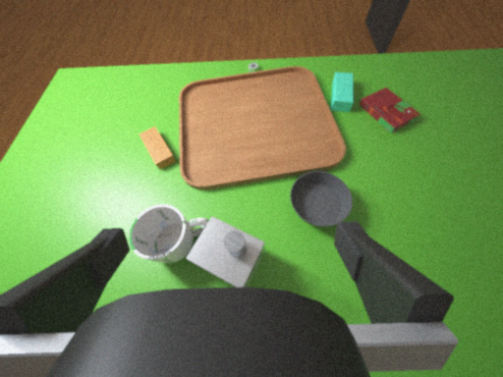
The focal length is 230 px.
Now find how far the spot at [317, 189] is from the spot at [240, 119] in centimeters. 20.3 cm
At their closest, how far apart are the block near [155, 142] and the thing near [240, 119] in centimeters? 1.1 cm
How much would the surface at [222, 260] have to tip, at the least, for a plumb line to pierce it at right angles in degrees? 0°
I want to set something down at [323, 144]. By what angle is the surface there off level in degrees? 0°
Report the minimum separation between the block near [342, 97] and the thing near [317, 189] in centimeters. 16.1 cm
